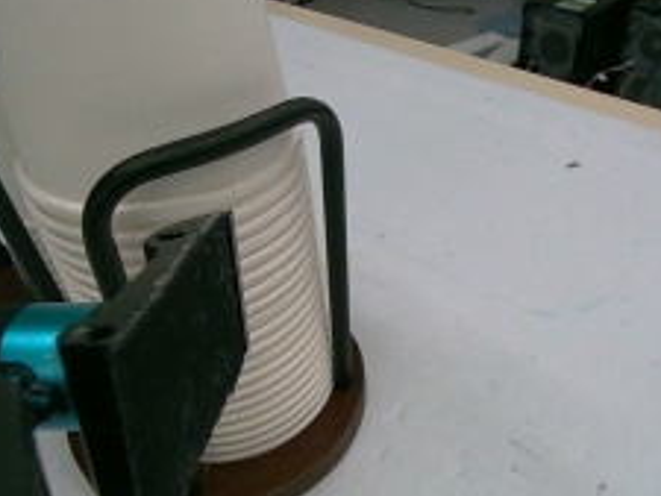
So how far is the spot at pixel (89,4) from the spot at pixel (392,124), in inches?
I'd say 12.0 in.
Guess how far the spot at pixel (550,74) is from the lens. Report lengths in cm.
Roughly 162.9 cm from the viewpoint.
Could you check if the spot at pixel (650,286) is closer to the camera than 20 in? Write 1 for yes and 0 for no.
1
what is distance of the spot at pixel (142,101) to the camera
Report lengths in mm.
Approximately 147 mm.
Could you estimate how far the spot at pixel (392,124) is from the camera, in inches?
It's roughly 16.8 in from the lens.
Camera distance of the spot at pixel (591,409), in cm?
Maybe 22.9 cm.
